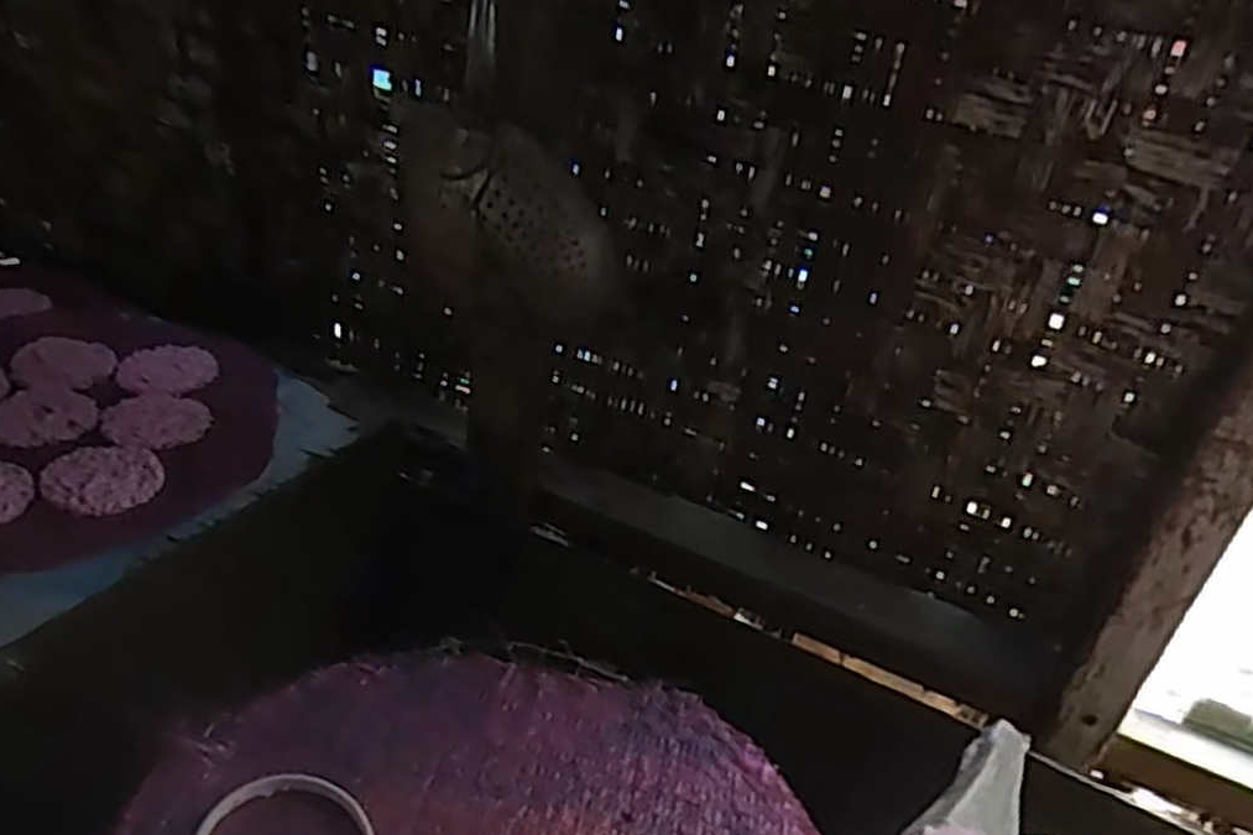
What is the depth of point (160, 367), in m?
0.775
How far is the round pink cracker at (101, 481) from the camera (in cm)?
64.5
